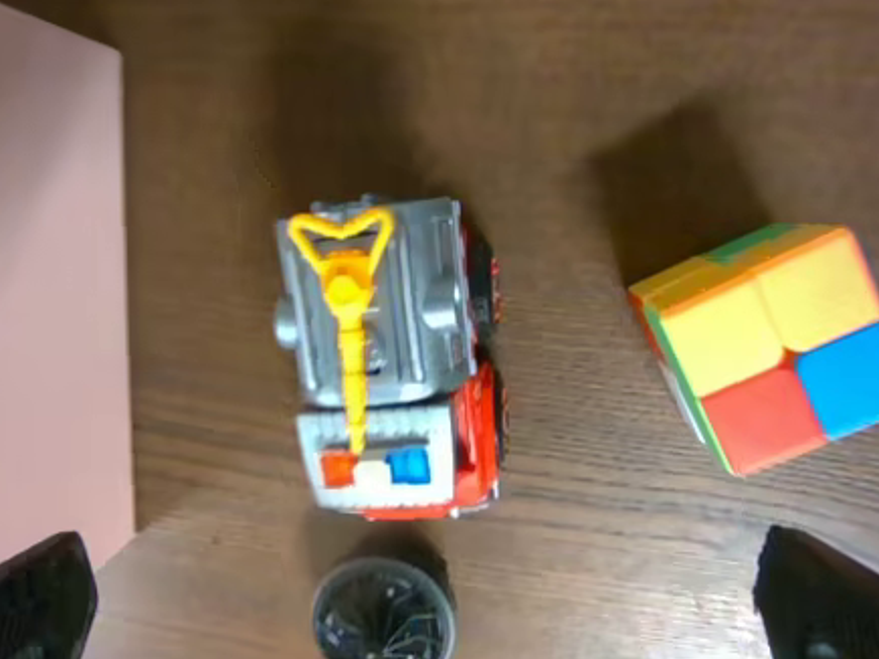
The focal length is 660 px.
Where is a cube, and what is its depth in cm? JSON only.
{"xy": [778, 352], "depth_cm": 16.8}
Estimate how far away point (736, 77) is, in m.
0.204
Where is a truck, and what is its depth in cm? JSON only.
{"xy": [382, 362], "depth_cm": 16.3}
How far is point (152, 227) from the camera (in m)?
0.242
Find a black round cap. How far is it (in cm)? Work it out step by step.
Pixel: (382, 619)
Endpoints: (314, 622), (455, 622)
Span in pixels = 455 − 314 = 141 px
True span ≈ 5.0 cm
Depth = focal length × true span ÷ span in pixels = 660 × 5.0 ÷ 141 = 23.4 cm
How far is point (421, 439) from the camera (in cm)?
16.7
